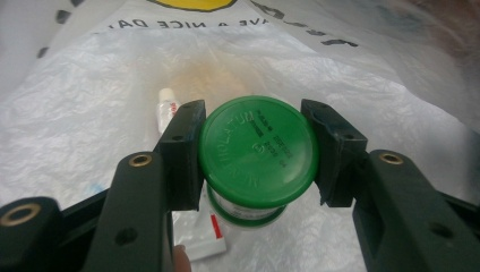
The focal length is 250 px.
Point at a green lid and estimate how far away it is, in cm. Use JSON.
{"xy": [258, 150], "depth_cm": 7.2}
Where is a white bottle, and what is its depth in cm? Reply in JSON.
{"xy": [169, 104], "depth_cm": 19.1}
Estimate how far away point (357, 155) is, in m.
0.07
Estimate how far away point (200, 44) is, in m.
0.27
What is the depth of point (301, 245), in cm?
15.0
